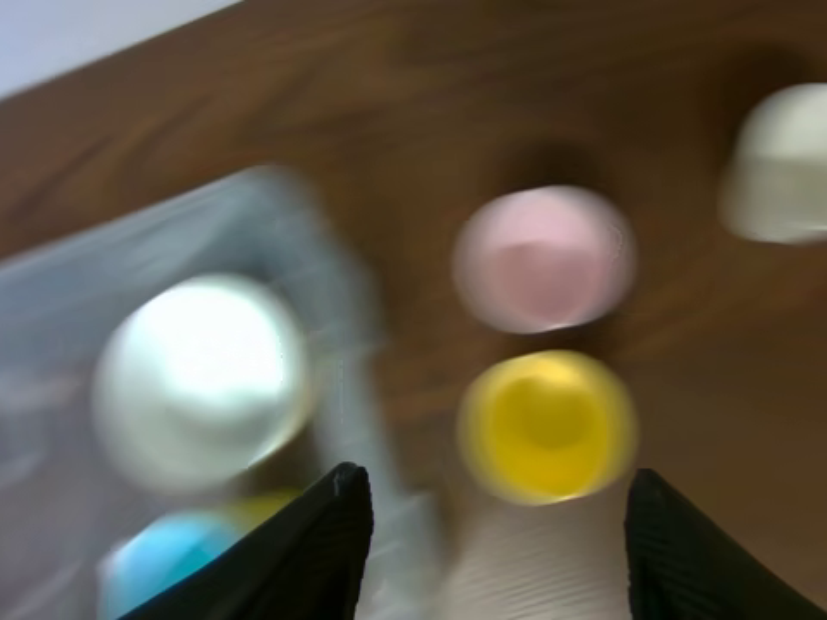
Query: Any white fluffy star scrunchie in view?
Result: No
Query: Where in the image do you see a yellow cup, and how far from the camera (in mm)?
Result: (547, 424), 316 mm
